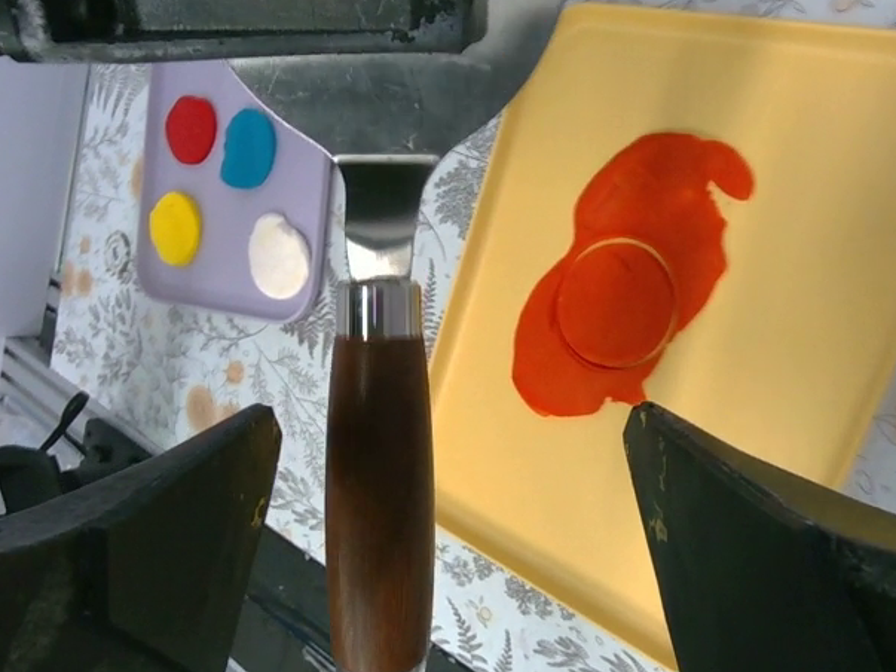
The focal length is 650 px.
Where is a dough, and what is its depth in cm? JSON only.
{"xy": [275, 246], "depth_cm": 47.5}
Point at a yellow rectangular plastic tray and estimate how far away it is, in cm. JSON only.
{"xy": [858, 112], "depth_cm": 28.0}
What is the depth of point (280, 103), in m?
0.14
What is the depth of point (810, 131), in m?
0.29
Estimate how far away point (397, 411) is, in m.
0.13
